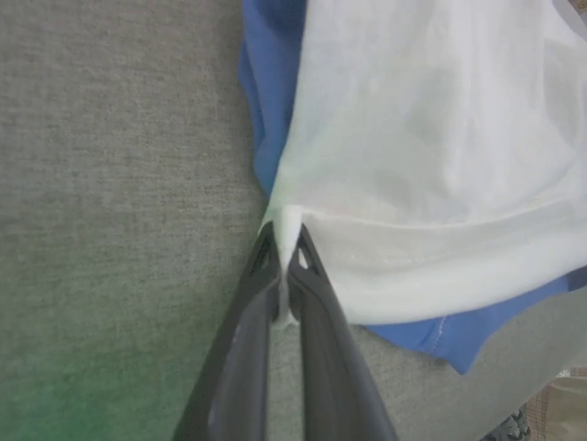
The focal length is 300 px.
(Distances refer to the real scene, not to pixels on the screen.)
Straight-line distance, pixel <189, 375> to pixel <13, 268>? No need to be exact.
I get 5 cm.

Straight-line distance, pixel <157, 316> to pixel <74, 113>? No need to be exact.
I get 6 cm.

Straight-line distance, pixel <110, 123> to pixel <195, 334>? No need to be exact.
I get 7 cm.

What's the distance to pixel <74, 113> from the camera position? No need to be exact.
It's 8 cm away.

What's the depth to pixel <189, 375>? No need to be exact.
Its depth is about 9 cm.

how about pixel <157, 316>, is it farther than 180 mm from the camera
no

